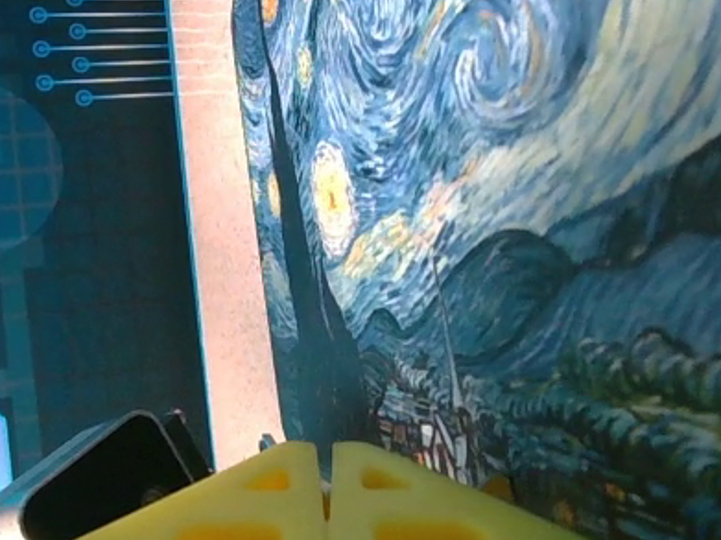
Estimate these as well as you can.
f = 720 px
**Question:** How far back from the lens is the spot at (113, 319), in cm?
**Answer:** 77.3 cm

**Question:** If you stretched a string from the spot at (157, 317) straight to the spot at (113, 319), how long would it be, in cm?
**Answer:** 4.7 cm

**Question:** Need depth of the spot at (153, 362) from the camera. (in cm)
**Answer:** 79.1 cm

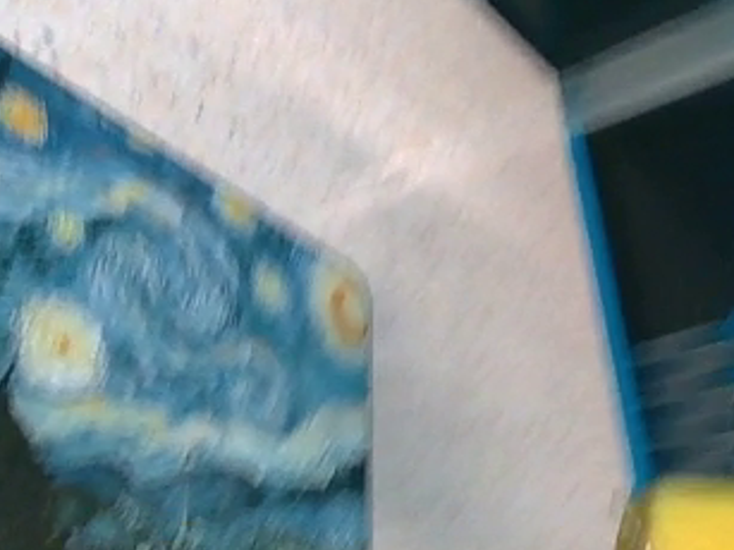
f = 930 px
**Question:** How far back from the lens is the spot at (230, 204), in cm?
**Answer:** 27.8 cm

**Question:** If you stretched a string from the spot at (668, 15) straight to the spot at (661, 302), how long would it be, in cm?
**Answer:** 25.4 cm

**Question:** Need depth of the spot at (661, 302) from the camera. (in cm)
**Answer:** 78.1 cm

